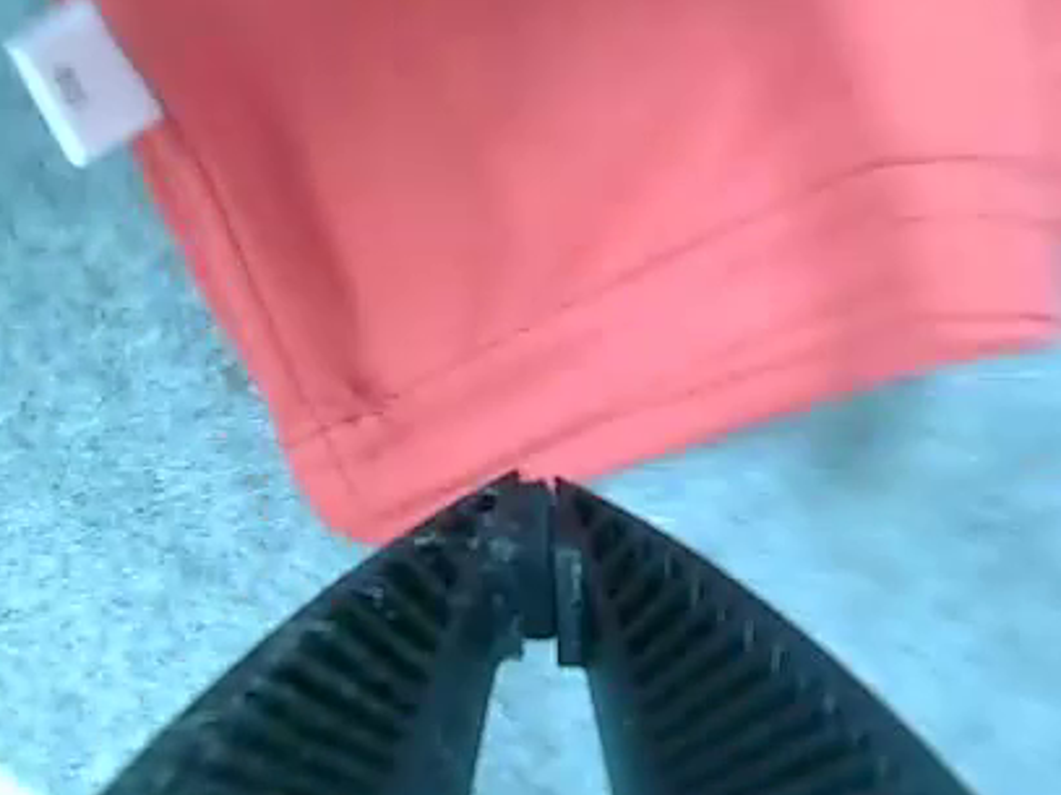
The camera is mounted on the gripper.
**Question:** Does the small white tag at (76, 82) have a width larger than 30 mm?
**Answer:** no

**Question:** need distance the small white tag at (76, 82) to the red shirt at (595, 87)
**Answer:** around 77 mm

